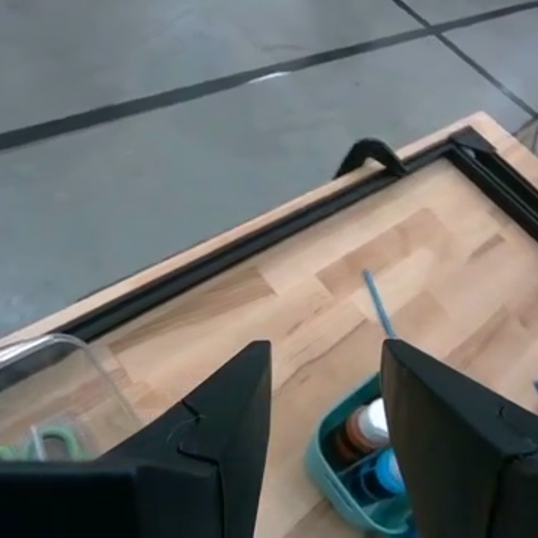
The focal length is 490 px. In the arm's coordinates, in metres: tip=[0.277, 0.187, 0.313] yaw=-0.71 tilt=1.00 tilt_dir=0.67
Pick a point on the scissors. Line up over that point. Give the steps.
Scissors: pixel (57, 432)
Going straight down, the gripper lands: below the picture
Offset right in the picture ≈ -0.107 m
Offset up in the picture ≈ 0.070 m
Picture right, in the arm's axes = (cos(yaw), sin(yaw)) = (cos(-0.71), sin(-0.71)) = (0.758, -0.652)
Picture up, in the arm's axes = (-sin(yaw), cos(yaw)) = (0.652, 0.758)
Move = offset right × picture right + offset up × picture up = -0.107 × (0.758, -0.652) + 0.070 × (0.652, 0.758) = (-0.035, 0.123) m
Target = tip + move = (0.277, 0.187) + (-0.035, 0.123) = (0.242, 0.310) m
Length of the move = √((-0.035)² + 0.123²) = 0.128 m
Lined up before the move (within 0.02 m)? 0.128 ≥ 0.02, so no
